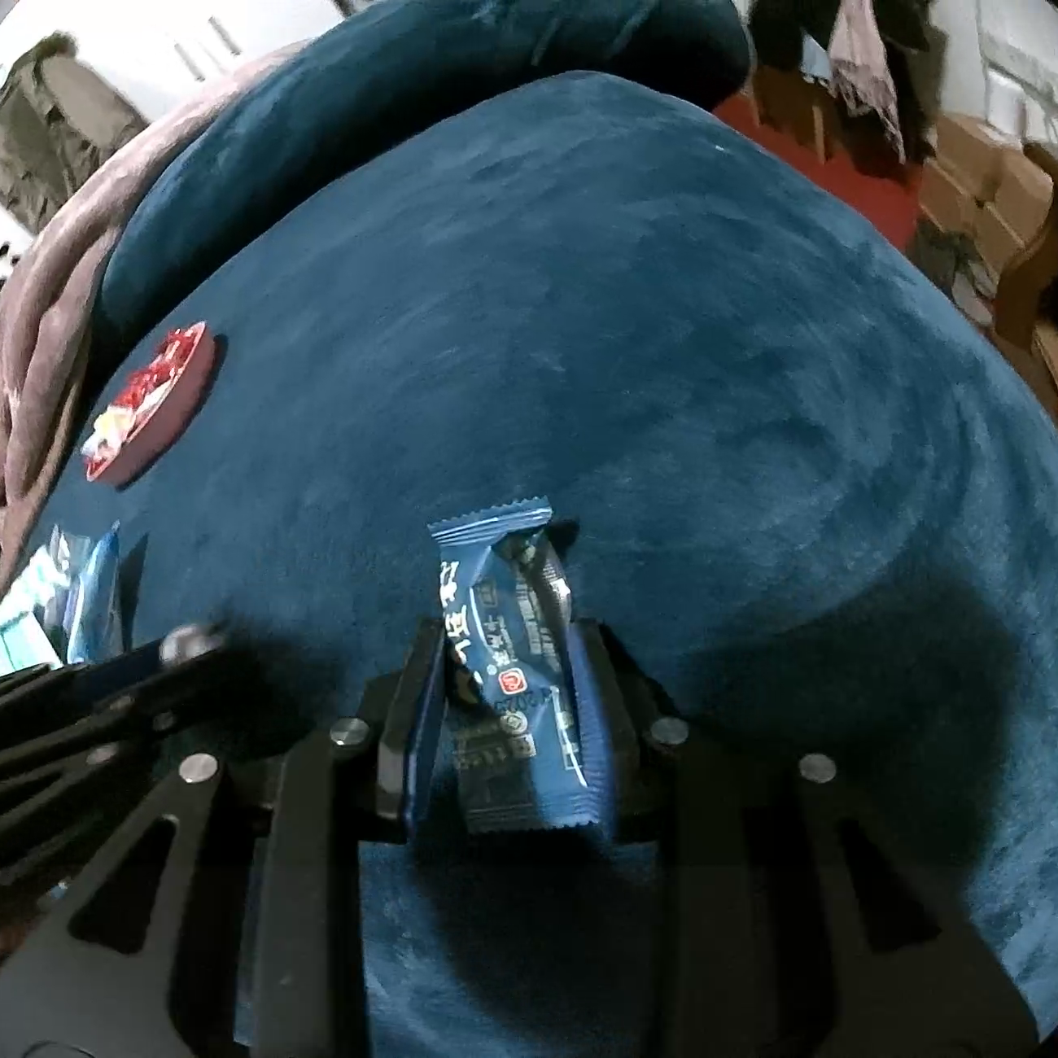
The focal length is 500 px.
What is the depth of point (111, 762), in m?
0.08
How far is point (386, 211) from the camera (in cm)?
32.8
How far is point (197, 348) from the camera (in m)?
0.30
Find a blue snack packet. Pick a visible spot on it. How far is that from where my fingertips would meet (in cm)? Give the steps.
Where the fingertips would meet: pixel (504, 660), depth ≈ 12.9 cm
Blue snack packet: pixel (504, 592), depth ≈ 11.3 cm
Forward = object depth − fingertip depth = 11.3 − 12.9 = -1.6 cm
Right of the fingertips ≈ 0.0 cm
Down from the fingertips ≈ -2.1 cm
Total distance = √(forward² + right² + down²) = √((-1.6)² + 0.0² + (-2.1)²) = 2.6 cm
